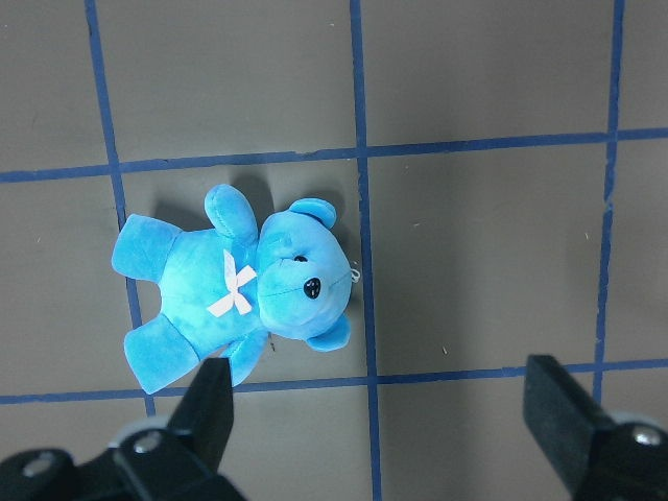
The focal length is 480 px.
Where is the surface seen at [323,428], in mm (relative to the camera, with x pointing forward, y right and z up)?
(501, -16, -186)

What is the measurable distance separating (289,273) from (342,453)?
221mm

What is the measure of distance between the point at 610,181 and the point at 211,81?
1.293 ft

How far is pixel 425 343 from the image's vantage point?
489 millimetres

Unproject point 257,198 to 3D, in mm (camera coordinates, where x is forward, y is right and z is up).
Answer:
(467, -79, 49)

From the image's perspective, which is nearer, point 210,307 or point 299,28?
point 210,307

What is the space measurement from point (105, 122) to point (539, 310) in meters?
0.461

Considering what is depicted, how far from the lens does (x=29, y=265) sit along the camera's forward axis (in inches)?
18.81

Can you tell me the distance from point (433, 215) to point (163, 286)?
0.853 ft

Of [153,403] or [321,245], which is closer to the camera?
[321,245]

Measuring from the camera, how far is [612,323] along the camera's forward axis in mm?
487

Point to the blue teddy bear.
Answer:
(241, 287)

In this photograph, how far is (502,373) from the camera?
0.493 meters

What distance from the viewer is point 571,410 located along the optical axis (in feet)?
0.387

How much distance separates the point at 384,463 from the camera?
50.6cm

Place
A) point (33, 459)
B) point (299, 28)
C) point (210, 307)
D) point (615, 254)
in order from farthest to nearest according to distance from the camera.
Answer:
1. point (615, 254)
2. point (299, 28)
3. point (210, 307)
4. point (33, 459)

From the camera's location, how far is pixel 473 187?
1.535 feet

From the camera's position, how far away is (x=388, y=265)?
47.8cm
